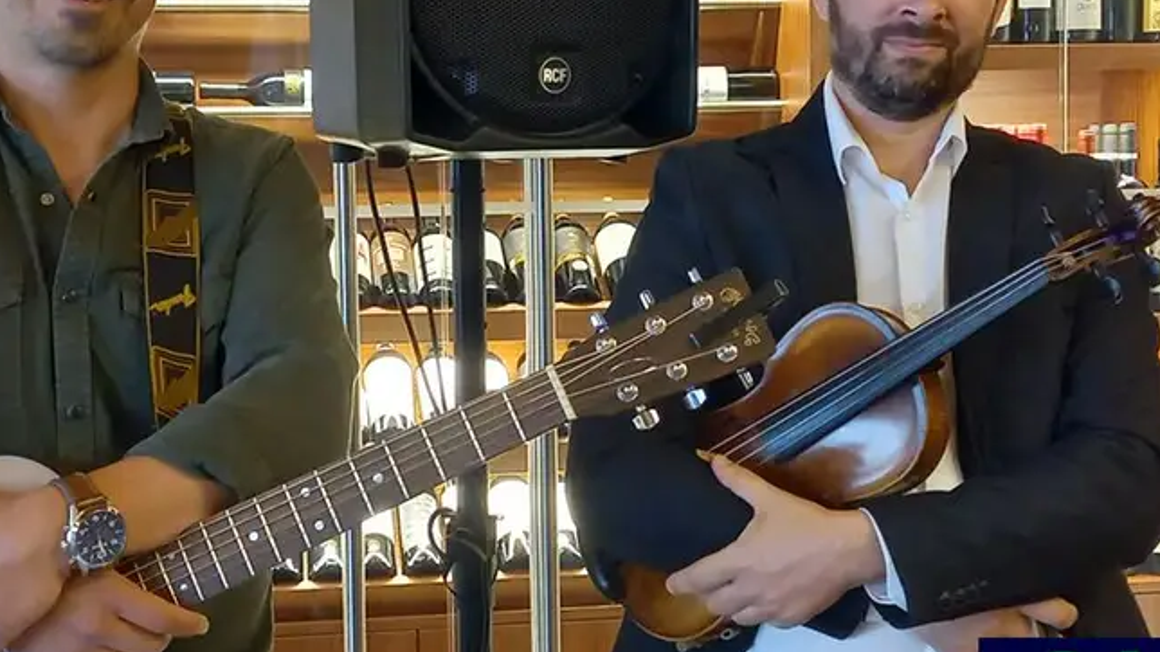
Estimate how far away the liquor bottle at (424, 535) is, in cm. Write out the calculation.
Edge pixels: (418, 495), (425, 577)
True size ≈ 13.0 cm
Size in pixels = sqrt((425 - 418)^2 + (577 - 495)^2) = 82 px
Focal length ≈ 1520 px
Depth = focal length * true size / size in pixels = 1520 * 13.0 / 82 = 241.0 cm
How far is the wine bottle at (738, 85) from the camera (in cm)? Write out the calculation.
Edge pixels: (697, 85), (780, 85)
True size ≈ 13.2 cm
Size in pixels = 780 - 697 = 83 px
Depth = focal length * true size / size in pixels = 1520 * 13.2 / 83 = 241.7 cm
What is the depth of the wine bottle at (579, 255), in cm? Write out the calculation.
Edge pixels: (577, 221), (577, 305)
True size ≈ 13.5 cm
Size in pixels = 305 - 221 = 84 px
Depth = focal length * true size / size in pixels = 1520 * 13.5 / 84 = 244.3 cm
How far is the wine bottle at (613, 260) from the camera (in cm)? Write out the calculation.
Edge pixels: (633, 216), (608, 297)
True size ≈ 13.8 cm
Size in pixels = sqrt((633 - 608)^2 + (297 - 216)^2) = 85 px
Depth = focal length * true size / size in pixels = 1520 * 13.8 / 85 = 246.8 cm
